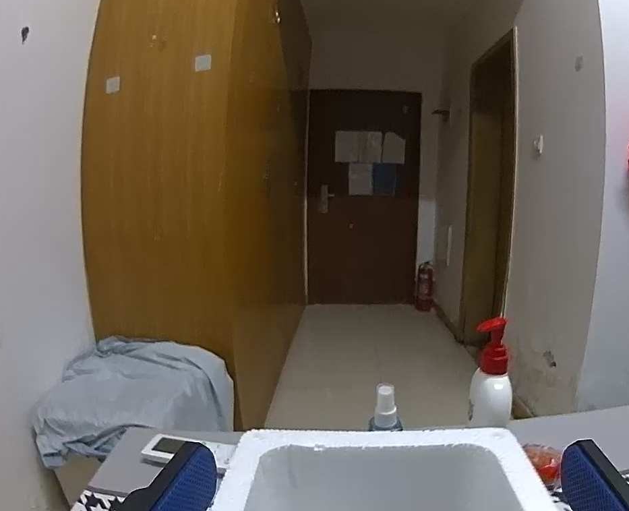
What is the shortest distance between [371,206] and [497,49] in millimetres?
2025

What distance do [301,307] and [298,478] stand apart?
134.12 inches

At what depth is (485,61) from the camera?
91.06 inches

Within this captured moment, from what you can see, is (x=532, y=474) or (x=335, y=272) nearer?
(x=532, y=474)

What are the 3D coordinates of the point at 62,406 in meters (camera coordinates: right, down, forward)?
(-0.796, 0.413, 1.043)

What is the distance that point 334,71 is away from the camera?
3.733 m

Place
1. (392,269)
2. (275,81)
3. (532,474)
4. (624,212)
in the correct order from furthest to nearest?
(392,269) → (275,81) → (624,212) → (532,474)

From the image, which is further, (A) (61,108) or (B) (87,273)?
(B) (87,273)

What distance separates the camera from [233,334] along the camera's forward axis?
1.475m

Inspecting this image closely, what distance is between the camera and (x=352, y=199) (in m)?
3.890

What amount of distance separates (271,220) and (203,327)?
957mm

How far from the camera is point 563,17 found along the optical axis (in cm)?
133.0

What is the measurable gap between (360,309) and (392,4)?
272.6cm

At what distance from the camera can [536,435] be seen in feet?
1.532

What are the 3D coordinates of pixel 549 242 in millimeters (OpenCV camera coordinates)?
(987, -84, 1564)

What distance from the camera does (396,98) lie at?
12.211ft

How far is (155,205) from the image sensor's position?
1.391 metres

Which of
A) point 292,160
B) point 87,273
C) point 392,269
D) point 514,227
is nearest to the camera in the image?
point 87,273

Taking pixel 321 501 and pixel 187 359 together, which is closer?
pixel 321 501

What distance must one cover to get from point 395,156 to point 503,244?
6.056ft

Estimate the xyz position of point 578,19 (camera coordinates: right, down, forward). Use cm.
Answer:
(96.5, -100.5, 121.3)

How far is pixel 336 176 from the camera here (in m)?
3.871

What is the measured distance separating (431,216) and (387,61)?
1.591 metres
